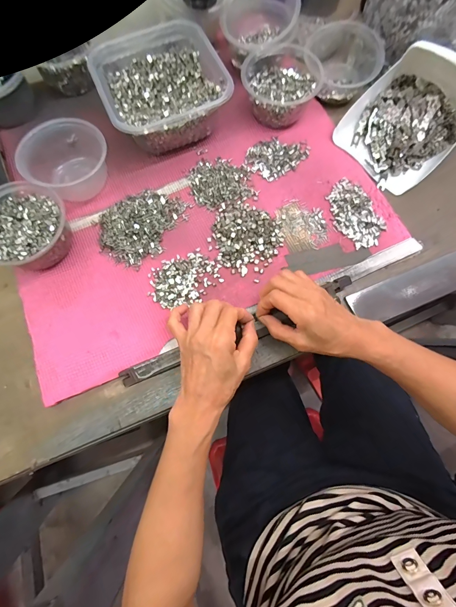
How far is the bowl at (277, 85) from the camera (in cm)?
46.6
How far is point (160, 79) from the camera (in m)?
0.417
